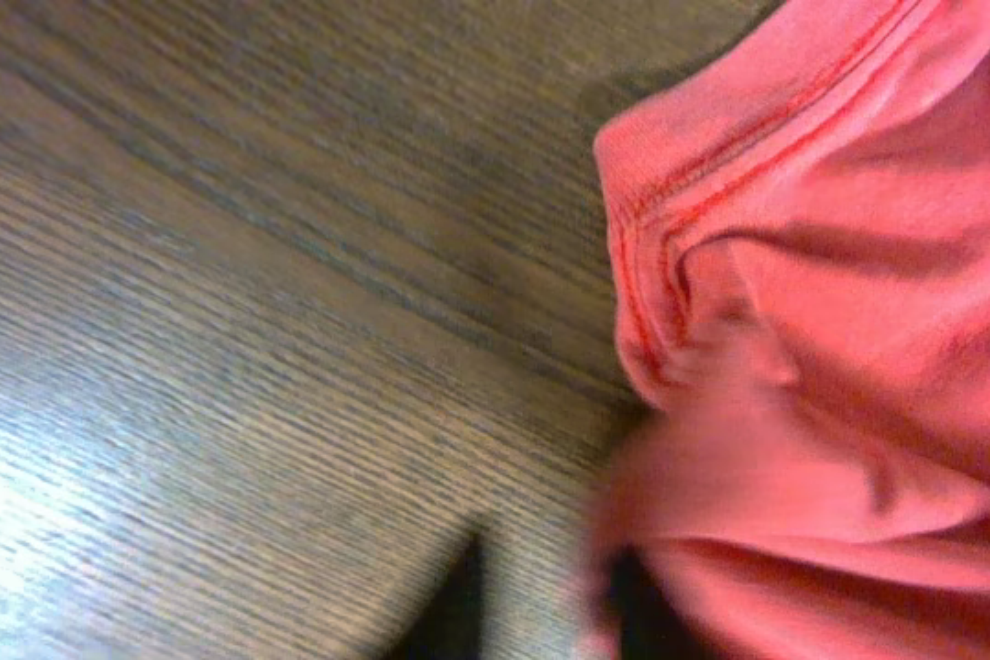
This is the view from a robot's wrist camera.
Q1. sideways + vertical offset from gripper axis to the bunched shirt seen at (882, 369)
In inches, please. No need to be exact. Answer in JSON. Use signs: + is right and up.
A1. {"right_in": 3, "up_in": 0}

